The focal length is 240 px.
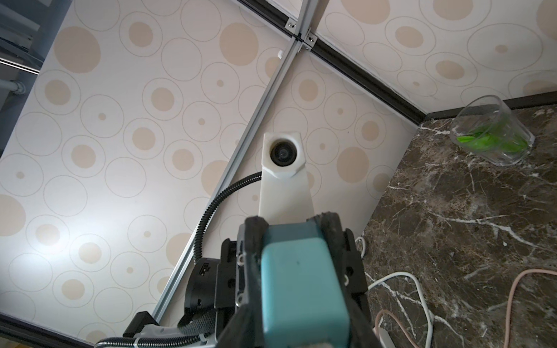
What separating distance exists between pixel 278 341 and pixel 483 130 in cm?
42.7

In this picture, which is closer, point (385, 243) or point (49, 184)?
point (385, 243)

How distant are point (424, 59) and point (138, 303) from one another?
0.951 m

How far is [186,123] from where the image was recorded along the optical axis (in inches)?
26.84

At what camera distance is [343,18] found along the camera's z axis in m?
0.530

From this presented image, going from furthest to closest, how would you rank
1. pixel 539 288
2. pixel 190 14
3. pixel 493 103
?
1. pixel 190 14
2. pixel 493 103
3. pixel 539 288

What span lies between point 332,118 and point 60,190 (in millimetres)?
763

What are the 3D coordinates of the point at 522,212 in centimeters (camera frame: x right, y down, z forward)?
(35.2, 5.2, 31.8)

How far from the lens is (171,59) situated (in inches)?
26.05

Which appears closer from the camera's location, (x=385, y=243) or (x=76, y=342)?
(x=385, y=243)

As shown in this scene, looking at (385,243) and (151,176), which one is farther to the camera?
(151,176)

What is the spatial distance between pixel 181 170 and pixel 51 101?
344 millimetres

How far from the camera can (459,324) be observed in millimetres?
331

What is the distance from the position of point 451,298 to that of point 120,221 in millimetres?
787

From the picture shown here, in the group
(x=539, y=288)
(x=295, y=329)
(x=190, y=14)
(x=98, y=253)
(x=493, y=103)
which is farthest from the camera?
(x=98, y=253)

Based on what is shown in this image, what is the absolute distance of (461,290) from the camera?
0.350 metres

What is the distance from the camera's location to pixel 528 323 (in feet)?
0.855

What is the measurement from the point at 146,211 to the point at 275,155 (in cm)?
62.5

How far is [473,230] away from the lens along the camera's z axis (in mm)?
374

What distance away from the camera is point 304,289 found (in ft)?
0.251

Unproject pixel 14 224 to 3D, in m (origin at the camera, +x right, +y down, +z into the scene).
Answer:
(-0.685, 0.123, 0.680)

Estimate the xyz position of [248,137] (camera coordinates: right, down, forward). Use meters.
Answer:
(-0.079, -0.093, 0.676)

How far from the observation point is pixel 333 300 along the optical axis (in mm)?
72
